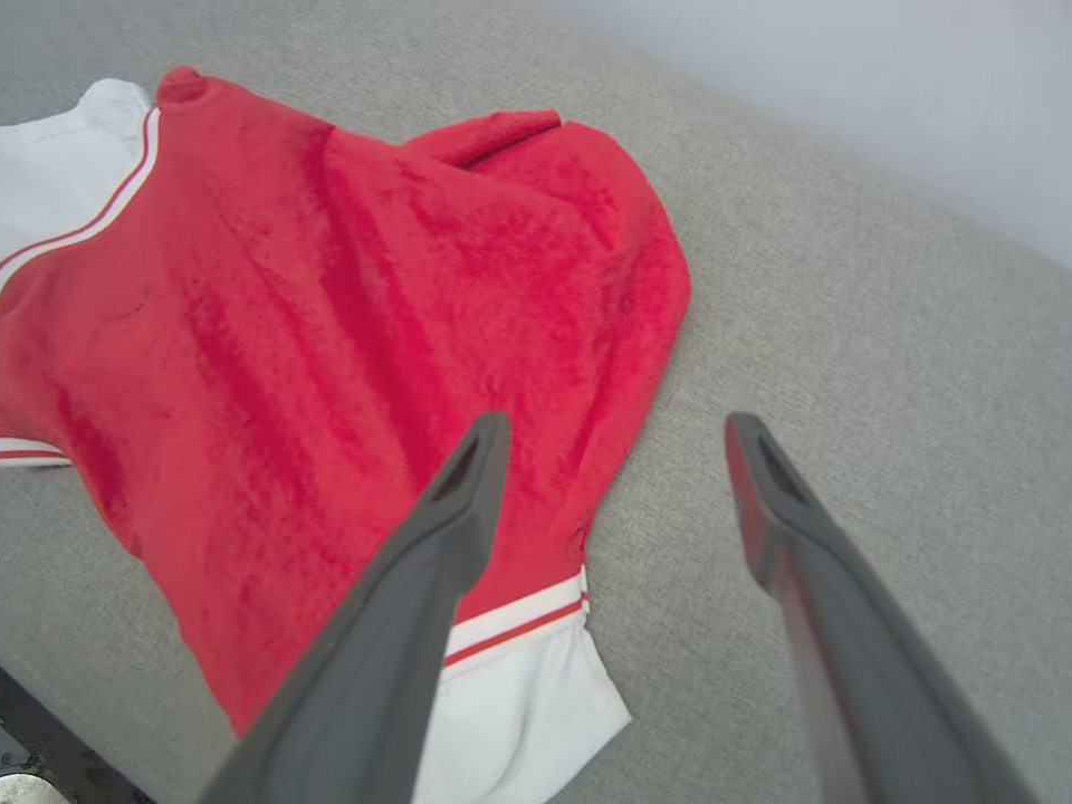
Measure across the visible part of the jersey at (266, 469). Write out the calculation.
True size ≈ 29.0 cm
Endpoints: (236, 730), (309, 115)
Size in pixels = √((309 − 236)² + (730 − 115)²) = 619 px
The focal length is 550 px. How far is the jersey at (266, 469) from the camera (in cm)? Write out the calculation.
Distance = focal length × true size / size in pixels = 550 × 29.0 / 619 = 25.8 cm
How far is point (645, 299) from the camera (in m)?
0.268
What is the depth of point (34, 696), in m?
0.229
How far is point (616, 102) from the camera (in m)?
0.369
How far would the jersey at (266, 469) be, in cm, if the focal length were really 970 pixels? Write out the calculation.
Distance = focal length × true size / size in pixels = 970 × 29.0 / 619 = 45.4 cm
